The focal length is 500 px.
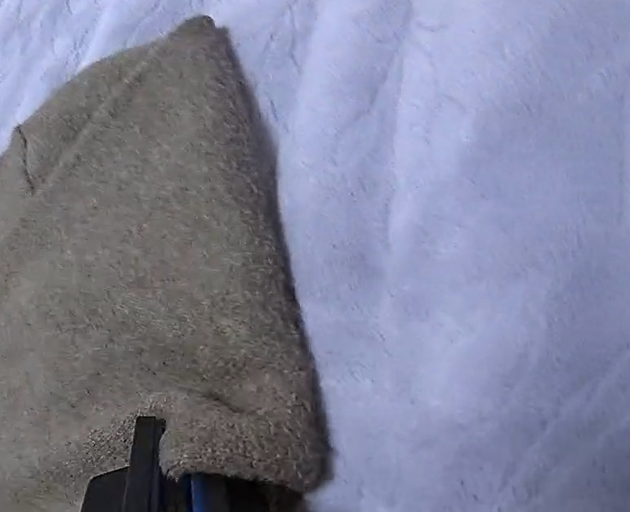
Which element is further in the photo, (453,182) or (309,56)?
(309,56)

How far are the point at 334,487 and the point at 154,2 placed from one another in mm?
178

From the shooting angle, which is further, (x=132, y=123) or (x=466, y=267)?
(x=132, y=123)

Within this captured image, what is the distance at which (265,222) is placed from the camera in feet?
0.38

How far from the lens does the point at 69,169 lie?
155mm

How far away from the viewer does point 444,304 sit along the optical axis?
0.09m

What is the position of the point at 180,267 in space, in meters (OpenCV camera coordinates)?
(-0.032, 0.003, 0.116)

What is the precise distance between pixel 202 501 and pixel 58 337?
0.253ft

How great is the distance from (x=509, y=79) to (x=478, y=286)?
4.0cm

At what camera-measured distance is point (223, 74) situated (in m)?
0.14

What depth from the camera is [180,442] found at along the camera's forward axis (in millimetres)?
95

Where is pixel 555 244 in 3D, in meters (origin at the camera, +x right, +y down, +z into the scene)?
(0.041, -0.003, 0.079)

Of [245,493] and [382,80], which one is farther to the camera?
[382,80]

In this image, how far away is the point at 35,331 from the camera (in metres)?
0.14

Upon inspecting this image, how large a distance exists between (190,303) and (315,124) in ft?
0.17

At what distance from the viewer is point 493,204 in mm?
87

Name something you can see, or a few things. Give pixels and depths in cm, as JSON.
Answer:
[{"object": "sweater", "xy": [101, 280], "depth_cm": 12.9}]

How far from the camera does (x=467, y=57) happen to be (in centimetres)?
9.6
